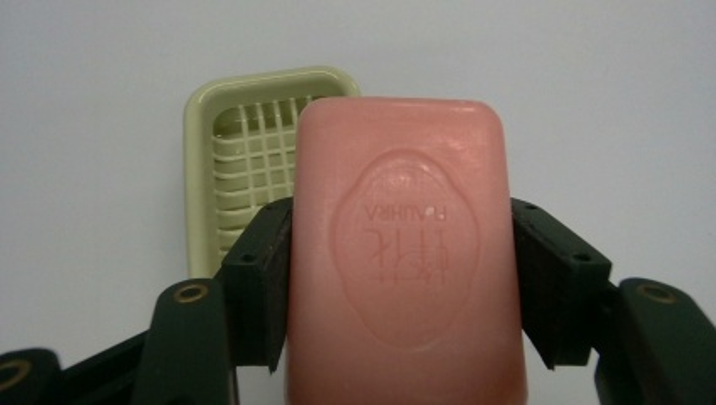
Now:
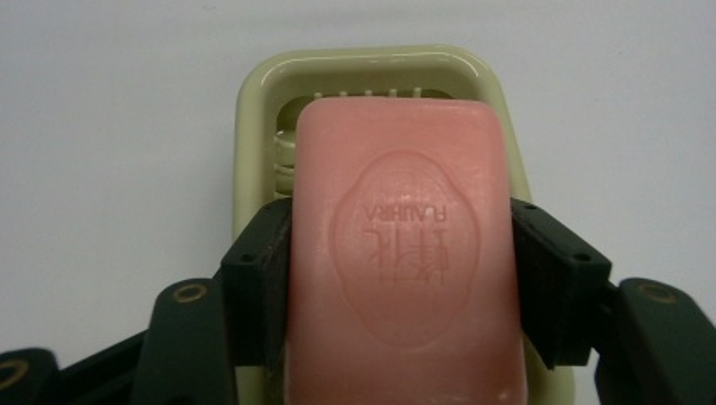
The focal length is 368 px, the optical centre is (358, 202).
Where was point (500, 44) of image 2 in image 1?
[376, 61]
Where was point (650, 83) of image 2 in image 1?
[484, 78]
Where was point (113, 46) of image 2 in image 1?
[93, 88]
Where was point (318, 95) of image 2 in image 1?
[239, 107]
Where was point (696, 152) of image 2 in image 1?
[515, 122]
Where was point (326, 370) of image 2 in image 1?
moved
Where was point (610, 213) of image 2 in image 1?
hidden
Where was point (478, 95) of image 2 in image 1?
[344, 96]
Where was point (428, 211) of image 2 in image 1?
moved
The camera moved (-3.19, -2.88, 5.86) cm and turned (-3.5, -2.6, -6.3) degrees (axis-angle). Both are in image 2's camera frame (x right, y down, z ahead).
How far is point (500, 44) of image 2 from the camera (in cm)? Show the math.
Same point in image 1: (376, 61)
Lens distortion: small
With the camera's turn undone = (376, 61) rotated by (3.5, 2.6, 6.3) degrees = (411, 38)
Shift in x = 411 - 500 = -89 px
Pixels from centre = 411 - 358 = 53 px
Depth = (focal length * move right - pixels from centre * move ahead) / shift = (368 * (-3.19) - 53 * 5.86) / (-89) = (-1173.92 - 310.58) / (-89) = -1484.5 / (-89) = 16.7 cm
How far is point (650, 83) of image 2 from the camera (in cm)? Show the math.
Same point in image 1: (484, 78)
Lens distortion: small
With the camera's turn undone = (484, 78) rotated by (3.5, 2.6, 6.3) degrees = (521, 66)
Shift in x = 521 - 650 = -129 px
Pixels from centre = 521 - 358 = 163 px
Depth = (focal length * move right - pixels from centre * move ahead) / shift = (368 * (-3.19) - 163 * 5.86) / (-129) = (-1173.92 - 955.18) / (-129) = -2129.1 / (-129) = 16.5 cm
